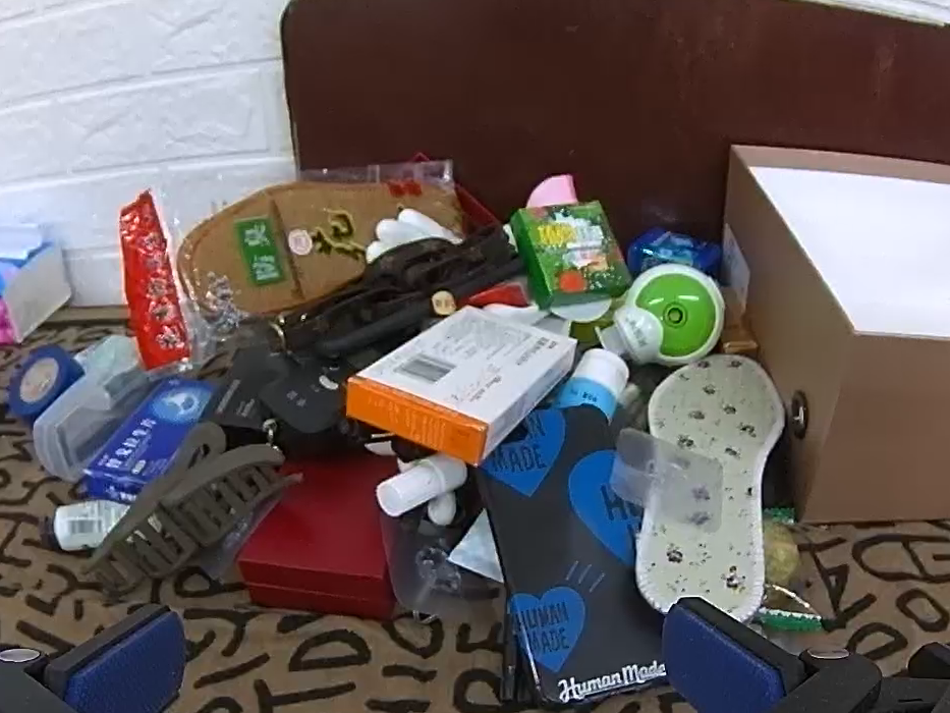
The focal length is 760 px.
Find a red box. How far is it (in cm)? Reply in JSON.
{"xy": [314, 555], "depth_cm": 33.1}
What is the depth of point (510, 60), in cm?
49.5
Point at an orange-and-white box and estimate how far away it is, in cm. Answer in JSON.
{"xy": [472, 376], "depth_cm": 34.1}
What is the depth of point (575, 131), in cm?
51.8
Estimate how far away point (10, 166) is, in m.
0.587
